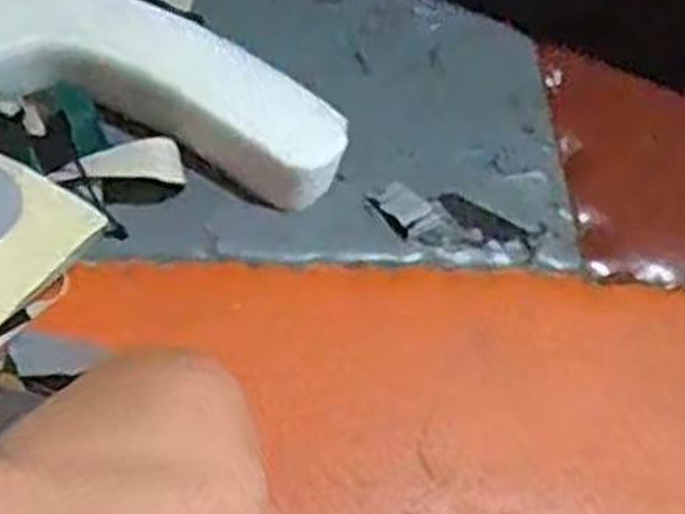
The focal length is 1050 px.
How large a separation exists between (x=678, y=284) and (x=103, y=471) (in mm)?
587

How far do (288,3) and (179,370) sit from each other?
56.4 cm

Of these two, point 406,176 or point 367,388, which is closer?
point 367,388

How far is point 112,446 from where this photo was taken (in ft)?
1.998

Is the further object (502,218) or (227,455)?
(502,218)

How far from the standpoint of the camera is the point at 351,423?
0.847 metres

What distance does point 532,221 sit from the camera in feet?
3.231

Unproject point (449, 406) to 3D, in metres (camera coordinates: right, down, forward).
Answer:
(0.087, 0.123, 0.870)

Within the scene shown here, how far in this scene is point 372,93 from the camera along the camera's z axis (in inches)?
40.88

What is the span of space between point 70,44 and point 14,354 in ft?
0.890

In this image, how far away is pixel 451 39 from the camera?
109.0cm

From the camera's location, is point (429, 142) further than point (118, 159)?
Yes

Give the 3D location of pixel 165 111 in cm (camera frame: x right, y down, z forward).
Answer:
(-15.6, -12.7, 91.7)

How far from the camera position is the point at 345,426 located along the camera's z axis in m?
0.845

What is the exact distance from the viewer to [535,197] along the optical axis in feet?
3.262

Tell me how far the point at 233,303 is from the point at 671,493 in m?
0.388

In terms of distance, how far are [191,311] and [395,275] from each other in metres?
0.184

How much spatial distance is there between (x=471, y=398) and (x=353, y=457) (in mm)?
115

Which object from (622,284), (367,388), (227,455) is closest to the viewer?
(227,455)

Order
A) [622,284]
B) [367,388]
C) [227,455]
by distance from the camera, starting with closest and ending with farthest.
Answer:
[227,455]
[367,388]
[622,284]

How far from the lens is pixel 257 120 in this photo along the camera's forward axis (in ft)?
3.043

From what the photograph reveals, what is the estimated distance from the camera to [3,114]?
89.9cm

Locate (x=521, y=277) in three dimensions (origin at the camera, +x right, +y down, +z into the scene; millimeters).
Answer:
(158, 19, 958)
